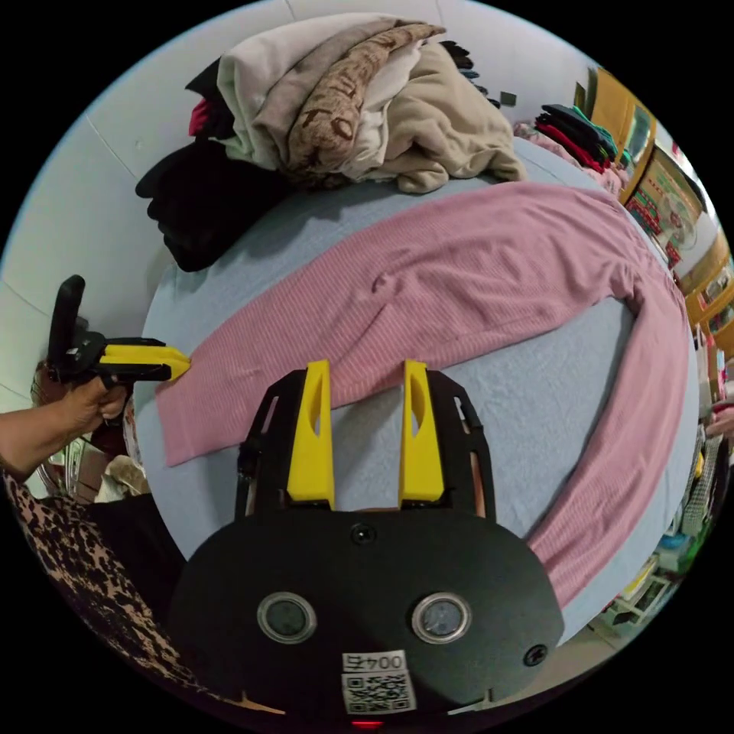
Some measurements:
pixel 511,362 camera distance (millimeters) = 190
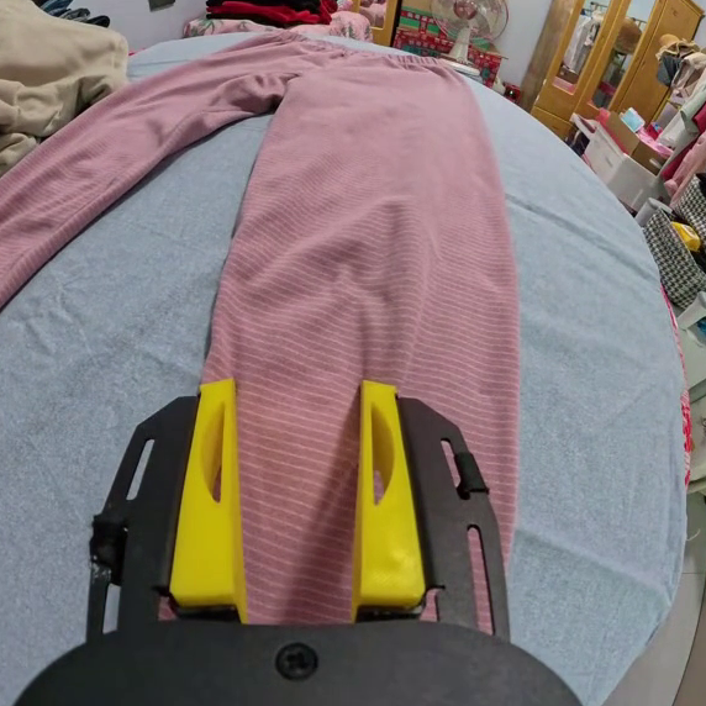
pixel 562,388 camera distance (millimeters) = 224
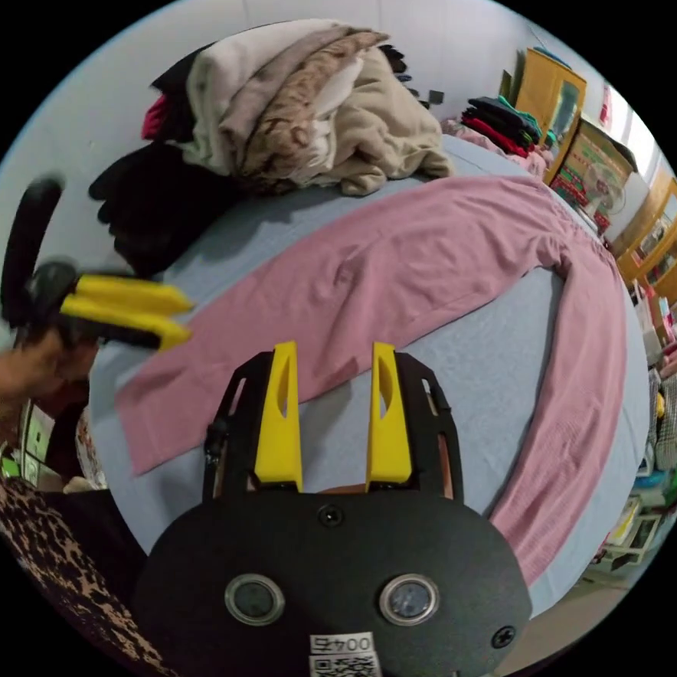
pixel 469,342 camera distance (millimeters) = 225
